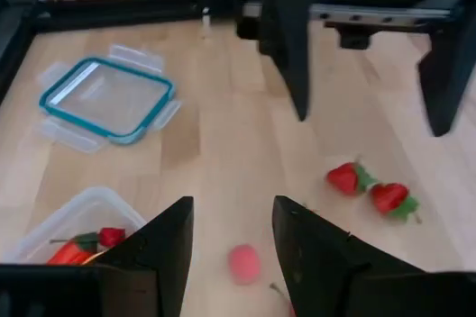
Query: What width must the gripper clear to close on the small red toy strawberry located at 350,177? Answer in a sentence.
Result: The small red toy strawberry located at 350,177 is approximately 3.3cm in width.
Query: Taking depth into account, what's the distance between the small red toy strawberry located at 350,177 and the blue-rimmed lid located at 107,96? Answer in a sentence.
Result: The small red toy strawberry located at 350,177 and the blue-rimmed lid located at 107,96 sit about 32.1cm from each other.
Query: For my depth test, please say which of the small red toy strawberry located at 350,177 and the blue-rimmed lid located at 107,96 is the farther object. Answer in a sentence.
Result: For the small red toy strawberry located at 350,177 versus the blue-rimmed lid located at 107,96, the deeper object is the blue-rimmed lid.
